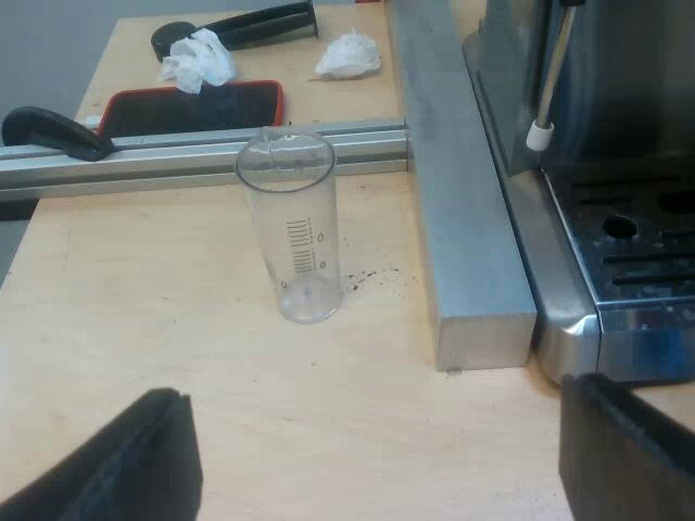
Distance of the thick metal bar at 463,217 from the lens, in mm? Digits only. 390
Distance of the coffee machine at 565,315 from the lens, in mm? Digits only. 334
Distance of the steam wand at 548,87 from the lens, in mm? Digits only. 362
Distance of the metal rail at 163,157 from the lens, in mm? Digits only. 483
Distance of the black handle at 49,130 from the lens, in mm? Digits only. 485
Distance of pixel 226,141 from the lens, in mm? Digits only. 496
